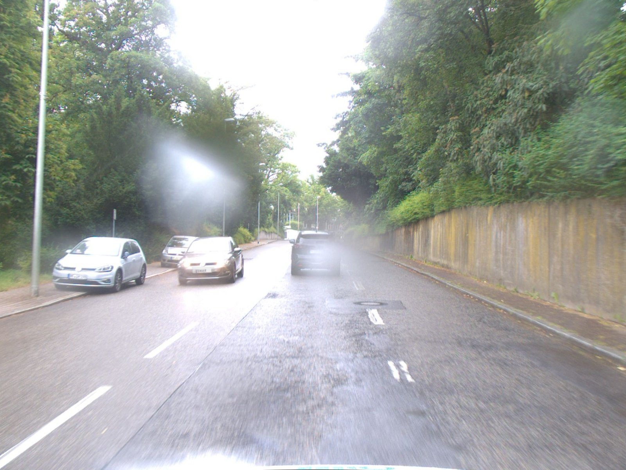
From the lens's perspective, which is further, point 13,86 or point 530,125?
point 13,86

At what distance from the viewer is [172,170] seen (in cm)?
3250

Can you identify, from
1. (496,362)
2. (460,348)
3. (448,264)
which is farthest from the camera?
(448,264)

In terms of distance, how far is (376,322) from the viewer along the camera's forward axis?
11091 mm

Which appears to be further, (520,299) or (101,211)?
(101,211)

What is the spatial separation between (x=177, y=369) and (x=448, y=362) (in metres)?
3.23

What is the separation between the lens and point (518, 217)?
1696cm

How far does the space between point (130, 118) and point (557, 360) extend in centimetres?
2592

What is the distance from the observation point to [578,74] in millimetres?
14361

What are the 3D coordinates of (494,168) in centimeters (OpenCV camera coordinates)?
(523, -183, 1818)

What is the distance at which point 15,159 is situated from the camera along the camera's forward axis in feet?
68.5

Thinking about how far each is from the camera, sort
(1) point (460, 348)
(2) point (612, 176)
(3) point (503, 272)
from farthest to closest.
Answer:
(3) point (503, 272) > (2) point (612, 176) > (1) point (460, 348)

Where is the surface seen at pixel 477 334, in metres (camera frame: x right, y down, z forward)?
(2.61, 1.50, 10.02)

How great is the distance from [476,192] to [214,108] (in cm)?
3610

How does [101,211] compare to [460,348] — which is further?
[101,211]

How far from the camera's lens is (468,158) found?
21.2m

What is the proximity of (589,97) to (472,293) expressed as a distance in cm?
589

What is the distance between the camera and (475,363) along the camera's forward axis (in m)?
7.63

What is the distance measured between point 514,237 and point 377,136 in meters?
26.3

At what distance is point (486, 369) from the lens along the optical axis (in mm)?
7283

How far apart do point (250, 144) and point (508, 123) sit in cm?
4340

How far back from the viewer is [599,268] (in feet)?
38.7

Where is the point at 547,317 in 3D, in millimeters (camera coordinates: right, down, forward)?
(4255, 1414, 11473)
